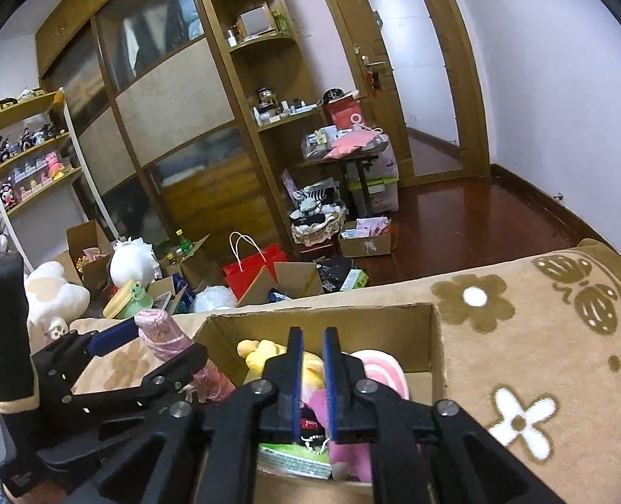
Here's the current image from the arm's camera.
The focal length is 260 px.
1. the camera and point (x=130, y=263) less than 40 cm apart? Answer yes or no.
no
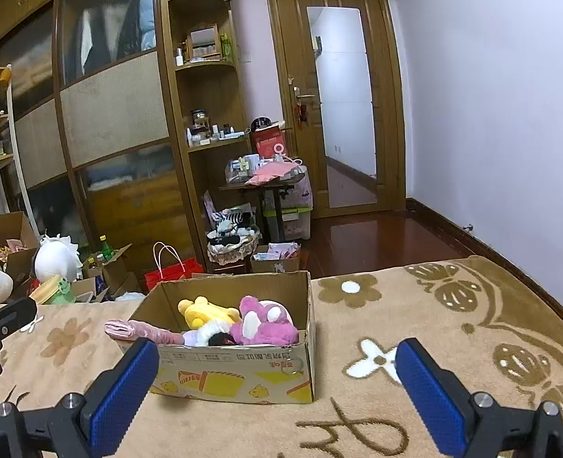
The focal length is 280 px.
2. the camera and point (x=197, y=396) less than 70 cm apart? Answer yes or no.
yes
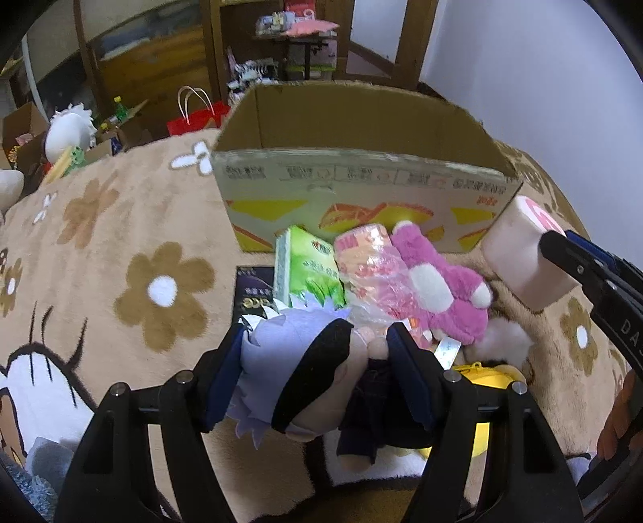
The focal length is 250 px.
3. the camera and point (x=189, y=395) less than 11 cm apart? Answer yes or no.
yes
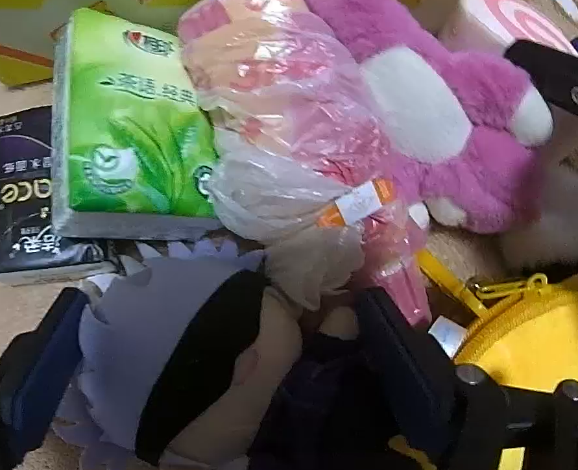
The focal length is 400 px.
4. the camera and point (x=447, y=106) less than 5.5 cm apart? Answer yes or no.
no
